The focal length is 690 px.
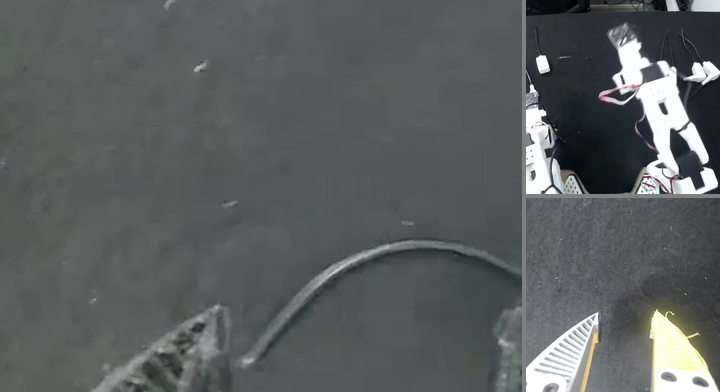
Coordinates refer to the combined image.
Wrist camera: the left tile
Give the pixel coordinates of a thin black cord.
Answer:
(391, 250)

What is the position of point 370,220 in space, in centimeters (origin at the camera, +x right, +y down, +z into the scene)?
(3.6, 0.8, 23.0)

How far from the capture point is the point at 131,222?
0.750ft

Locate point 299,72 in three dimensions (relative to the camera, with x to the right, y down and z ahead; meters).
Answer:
(0.013, -0.041, 0.232)

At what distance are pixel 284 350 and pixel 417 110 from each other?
9.1cm

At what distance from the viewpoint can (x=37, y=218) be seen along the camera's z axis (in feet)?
0.748

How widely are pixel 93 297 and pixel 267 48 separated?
100 millimetres

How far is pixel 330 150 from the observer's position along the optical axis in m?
0.231

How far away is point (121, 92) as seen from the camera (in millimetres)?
231

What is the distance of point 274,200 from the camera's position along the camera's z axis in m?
0.230

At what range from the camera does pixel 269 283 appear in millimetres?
228

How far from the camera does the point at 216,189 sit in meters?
0.230

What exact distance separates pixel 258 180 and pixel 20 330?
0.092 meters

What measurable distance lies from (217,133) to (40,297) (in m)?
0.079

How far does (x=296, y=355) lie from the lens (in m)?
0.227
